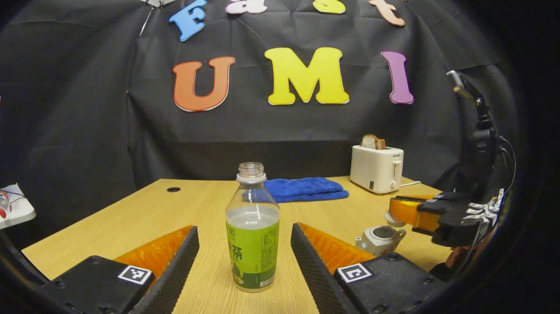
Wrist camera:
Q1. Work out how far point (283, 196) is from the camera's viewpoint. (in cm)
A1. 54.7

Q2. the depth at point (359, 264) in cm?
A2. 7.8

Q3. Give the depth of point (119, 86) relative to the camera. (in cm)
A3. 59.6

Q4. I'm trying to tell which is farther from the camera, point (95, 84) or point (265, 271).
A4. point (95, 84)

